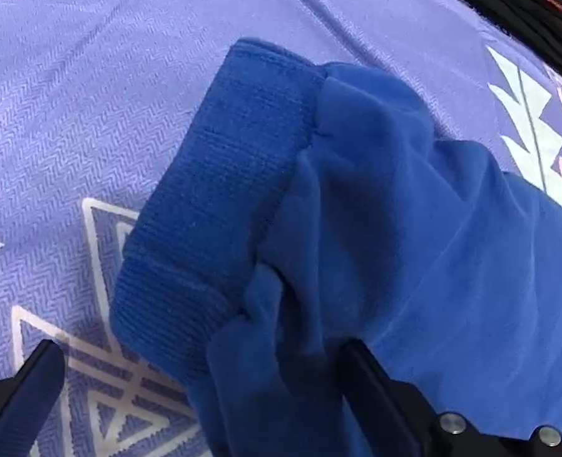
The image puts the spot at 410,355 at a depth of 12 cm.
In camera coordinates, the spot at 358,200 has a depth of 10 cm.
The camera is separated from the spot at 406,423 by 8 cm.
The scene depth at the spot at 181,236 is 9 cm.
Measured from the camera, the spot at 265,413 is 9 cm away.
